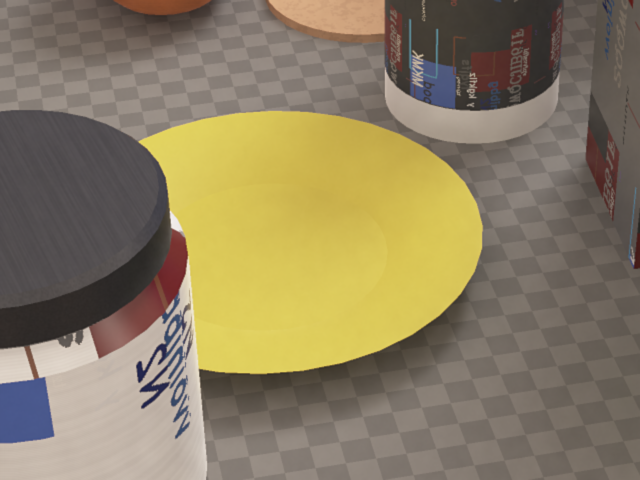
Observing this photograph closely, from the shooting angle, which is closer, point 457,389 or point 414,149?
point 457,389

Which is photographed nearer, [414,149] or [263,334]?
[263,334]

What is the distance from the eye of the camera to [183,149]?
0.67m

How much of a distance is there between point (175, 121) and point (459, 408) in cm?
19.6

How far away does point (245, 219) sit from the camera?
0.65 metres

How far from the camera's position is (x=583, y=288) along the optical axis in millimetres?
618

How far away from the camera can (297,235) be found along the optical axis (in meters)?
0.64

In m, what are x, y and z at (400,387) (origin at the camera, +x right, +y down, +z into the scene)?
(0.026, 0.048, 0.581)

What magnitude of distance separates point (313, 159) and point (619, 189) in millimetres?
114

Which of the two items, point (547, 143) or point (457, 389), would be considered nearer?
point (457, 389)

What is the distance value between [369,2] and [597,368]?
9.52 inches

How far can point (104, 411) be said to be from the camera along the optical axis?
0.40 meters

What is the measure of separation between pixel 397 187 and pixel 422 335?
7.1 centimetres

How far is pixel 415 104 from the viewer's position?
0.69m

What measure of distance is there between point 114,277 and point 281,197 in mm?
270

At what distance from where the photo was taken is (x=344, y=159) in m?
0.67

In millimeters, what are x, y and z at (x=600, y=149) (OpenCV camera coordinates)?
(102, -33, 654)

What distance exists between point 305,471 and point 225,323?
72mm

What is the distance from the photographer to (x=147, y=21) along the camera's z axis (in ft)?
2.52

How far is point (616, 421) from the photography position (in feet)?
1.85

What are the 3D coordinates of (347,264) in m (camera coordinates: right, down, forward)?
(0.010, 0.009, 0.625)
